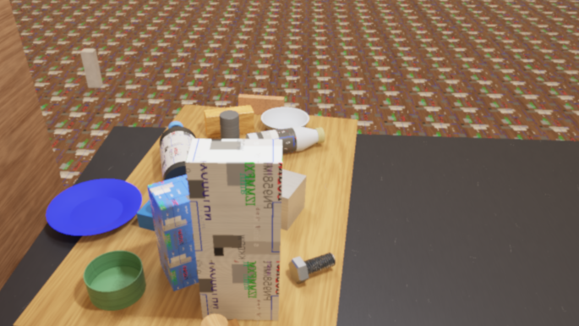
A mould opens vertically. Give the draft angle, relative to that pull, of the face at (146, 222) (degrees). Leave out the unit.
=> 0
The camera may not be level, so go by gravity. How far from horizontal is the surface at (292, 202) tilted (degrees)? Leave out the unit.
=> 90
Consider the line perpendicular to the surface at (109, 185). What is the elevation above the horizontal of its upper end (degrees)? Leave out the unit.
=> 66
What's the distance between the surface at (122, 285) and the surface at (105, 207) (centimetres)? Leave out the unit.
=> 19
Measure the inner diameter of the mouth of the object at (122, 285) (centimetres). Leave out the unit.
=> 7
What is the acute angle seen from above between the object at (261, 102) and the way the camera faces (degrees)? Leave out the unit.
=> 85
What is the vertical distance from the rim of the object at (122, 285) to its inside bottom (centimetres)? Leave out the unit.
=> 3
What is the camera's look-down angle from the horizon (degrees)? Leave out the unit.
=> 32
